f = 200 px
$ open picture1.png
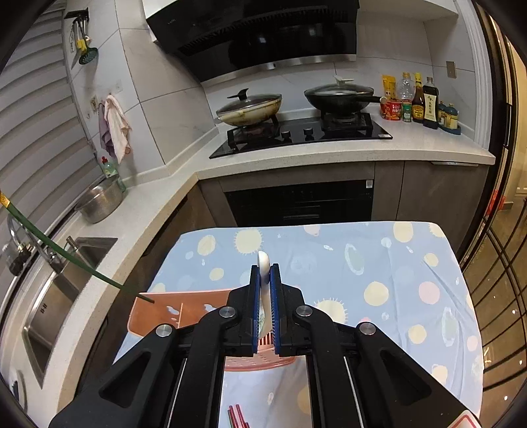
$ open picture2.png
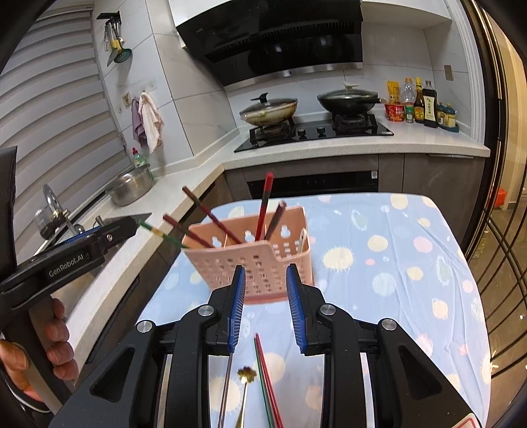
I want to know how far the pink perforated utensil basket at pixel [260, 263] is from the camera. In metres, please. About 0.284 m from the camera.
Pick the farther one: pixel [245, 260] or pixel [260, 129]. The more distant is pixel [260, 129].
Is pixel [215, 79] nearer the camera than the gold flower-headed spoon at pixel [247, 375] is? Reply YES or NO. NO.
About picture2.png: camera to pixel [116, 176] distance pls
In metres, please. Pixel [116, 176] sits about 0.917 m away.
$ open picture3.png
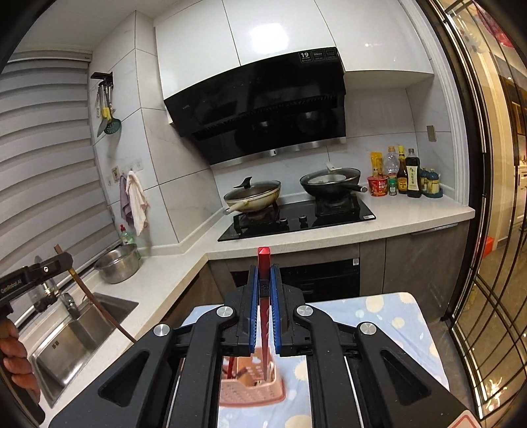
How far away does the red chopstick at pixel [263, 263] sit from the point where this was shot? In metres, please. 0.114 m.
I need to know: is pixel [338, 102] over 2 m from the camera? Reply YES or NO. NO.
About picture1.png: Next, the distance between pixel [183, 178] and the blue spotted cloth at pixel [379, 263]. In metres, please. My estimate is 0.711 m.
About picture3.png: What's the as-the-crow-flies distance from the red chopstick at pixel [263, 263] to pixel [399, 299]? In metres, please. ~0.520 m
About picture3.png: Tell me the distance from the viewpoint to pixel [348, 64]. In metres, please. The depth is 0.649 m.
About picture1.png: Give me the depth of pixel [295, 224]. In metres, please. Around 0.867 m.
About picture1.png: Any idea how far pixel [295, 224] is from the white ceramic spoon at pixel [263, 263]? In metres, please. roughly 0.759 m
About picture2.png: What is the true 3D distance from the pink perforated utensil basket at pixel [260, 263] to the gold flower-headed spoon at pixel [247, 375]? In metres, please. 0.171 m
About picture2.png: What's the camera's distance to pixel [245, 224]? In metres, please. It's 0.318 m away.
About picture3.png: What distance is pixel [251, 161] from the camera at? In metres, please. 1.309 m.
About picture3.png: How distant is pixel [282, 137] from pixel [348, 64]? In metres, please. Just about 0.578 m.
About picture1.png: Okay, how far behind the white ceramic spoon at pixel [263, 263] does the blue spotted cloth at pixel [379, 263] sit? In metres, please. 0.216 m farther.
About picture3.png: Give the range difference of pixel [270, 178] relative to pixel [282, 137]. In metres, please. The gap is 0.210 m.
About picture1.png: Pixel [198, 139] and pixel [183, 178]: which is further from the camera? pixel [198, 139]
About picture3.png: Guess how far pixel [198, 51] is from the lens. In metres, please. 0.735 m.
